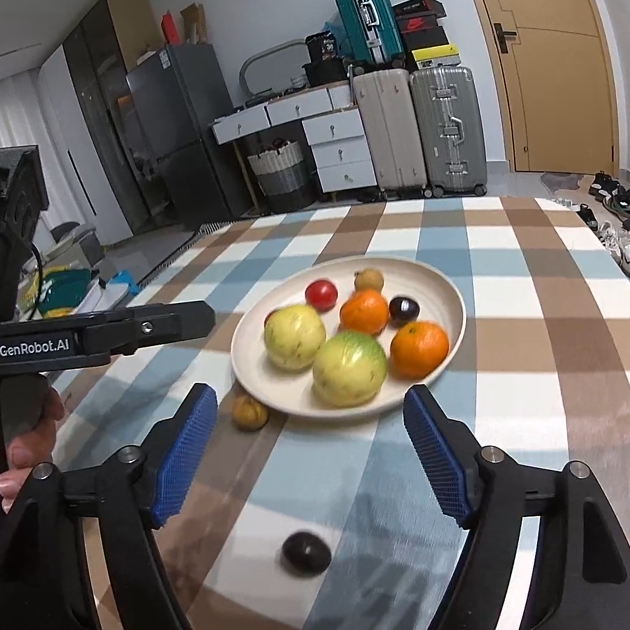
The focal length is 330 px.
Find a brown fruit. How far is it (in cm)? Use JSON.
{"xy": [250, 412], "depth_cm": 23.7}
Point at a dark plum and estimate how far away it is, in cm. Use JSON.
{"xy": [305, 552], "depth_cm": 14.0}
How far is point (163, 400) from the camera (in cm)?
30.2
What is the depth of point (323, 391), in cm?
22.2
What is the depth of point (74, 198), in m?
3.00
